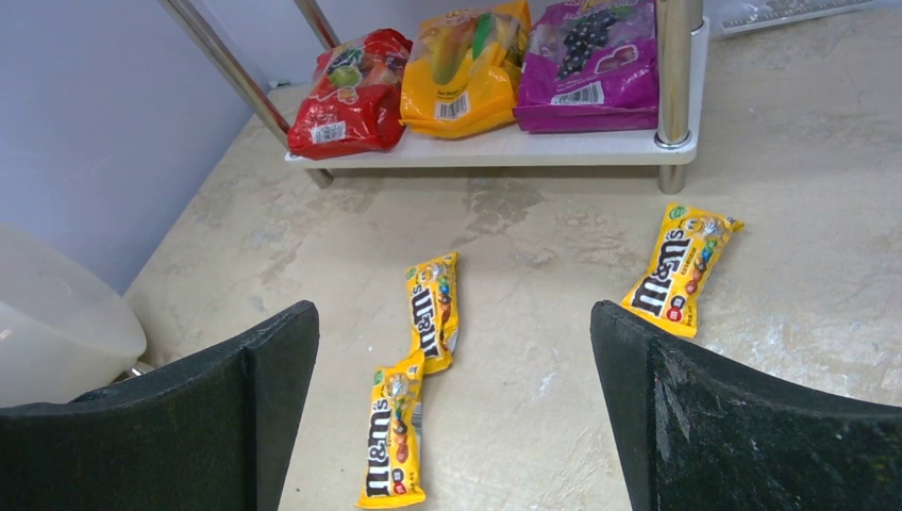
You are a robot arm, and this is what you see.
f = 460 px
To be placed on the red pouch at (349, 114), does the packet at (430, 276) have to go down or up in the frame?
=> Up.
Right or left? Which way must the purple pouch at (587, 91) be moved for it to appear horizontally centred in the photo?
=> Left.
To land on the packet, should the purple pouch at (587, 91) move up or down on screen?
=> Down.
in the frame, does the purple pouch at (587, 91) sit left or right of the red pouch at (349, 114)?
=> Right.
Someone wants to drag the packet to the purple pouch at (587, 91). Do they drag it right or left in the picture?
=> Right.
